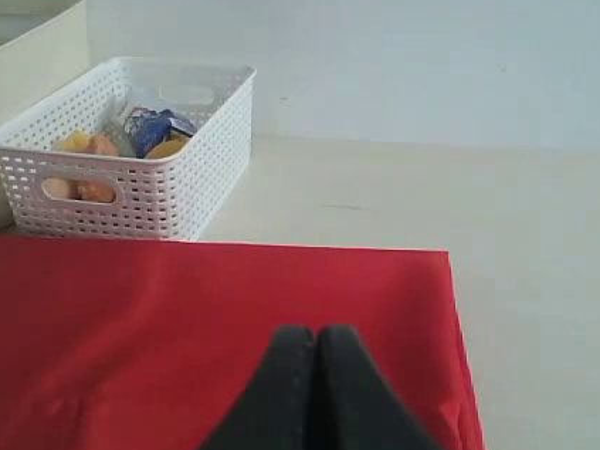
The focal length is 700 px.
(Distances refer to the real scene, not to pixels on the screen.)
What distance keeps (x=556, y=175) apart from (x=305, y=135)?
24.3cm

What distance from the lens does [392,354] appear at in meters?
0.402

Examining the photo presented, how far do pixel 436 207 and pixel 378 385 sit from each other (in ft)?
1.629

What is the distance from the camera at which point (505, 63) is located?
0.627m

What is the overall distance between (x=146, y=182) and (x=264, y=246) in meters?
0.092

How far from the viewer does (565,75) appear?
0.624 meters

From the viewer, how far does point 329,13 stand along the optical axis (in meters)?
0.630

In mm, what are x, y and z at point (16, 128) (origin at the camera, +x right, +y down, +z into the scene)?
(-212, -72, 525)

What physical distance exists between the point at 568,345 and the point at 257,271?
0.661 ft

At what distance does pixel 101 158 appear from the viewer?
0.464 m

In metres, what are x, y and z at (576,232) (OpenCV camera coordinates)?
(0.215, 0.005, 0.545)

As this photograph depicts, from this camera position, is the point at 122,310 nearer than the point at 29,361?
No

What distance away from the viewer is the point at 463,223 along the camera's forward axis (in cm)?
55.8

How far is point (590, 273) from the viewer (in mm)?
497

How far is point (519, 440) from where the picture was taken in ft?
1.214

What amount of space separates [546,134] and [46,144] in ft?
1.471

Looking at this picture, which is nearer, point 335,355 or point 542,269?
point 335,355

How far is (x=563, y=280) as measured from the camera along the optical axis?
1.609ft

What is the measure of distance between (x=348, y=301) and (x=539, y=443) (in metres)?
0.138

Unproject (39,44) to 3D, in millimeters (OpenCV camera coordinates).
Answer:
(-204, -141, 547)

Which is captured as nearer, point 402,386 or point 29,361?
point 402,386

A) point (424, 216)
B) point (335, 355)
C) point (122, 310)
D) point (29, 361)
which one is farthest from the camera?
point (424, 216)

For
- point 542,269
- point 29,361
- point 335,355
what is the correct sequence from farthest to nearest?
point 542,269 → point 29,361 → point 335,355
